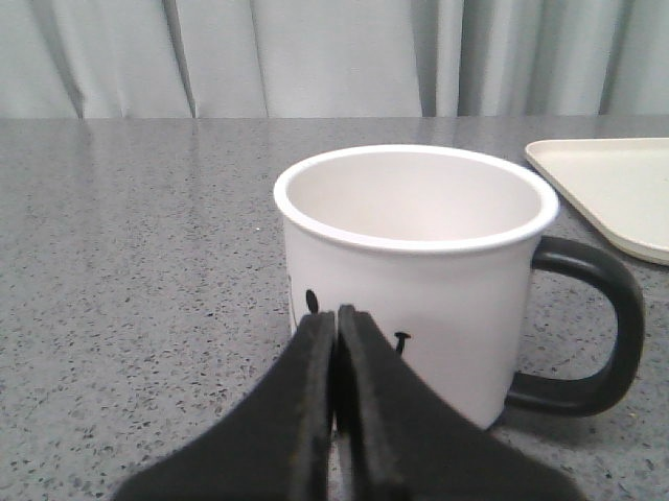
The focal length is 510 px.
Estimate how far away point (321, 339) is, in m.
0.103
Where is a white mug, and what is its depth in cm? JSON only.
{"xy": [412, 266], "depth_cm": 14.0}
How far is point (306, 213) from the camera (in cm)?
20.3
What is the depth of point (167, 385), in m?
0.214
